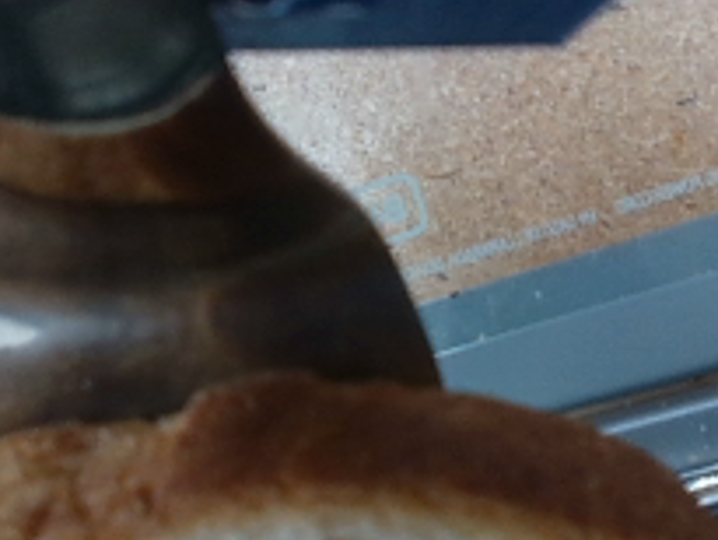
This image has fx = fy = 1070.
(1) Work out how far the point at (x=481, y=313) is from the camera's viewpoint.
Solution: 17.1 cm, roughly.
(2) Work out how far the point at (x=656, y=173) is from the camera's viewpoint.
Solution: 23.0 cm, roughly.
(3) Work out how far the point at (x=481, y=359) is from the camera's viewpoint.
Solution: 16.9 cm, roughly.
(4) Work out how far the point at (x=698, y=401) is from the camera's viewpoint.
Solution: 15.1 cm, roughly.
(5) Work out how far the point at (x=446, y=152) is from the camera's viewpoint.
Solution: 23.9 cm, roughly.
